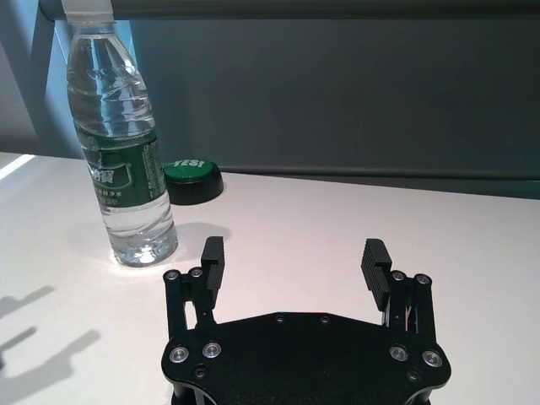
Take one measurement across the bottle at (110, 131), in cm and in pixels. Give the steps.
Real span ≈ 5.9 cm
Edge pixels: (79, 140), (154, 120)
Apparent span = √((154 - 79)² + (140 - 120)²) = 78 px
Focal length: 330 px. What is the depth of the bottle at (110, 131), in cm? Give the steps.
Depth = focal length · real span / apparent span = 330 · 5.9 / 78 = 25.0 cm
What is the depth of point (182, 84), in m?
0.911
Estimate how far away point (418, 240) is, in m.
0.353
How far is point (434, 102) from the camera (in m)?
0.864
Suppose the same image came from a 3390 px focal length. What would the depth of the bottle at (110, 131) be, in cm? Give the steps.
Depth = focal length · real span / apparent span = 3390 · 5.9 / 78 = 256.4 cm
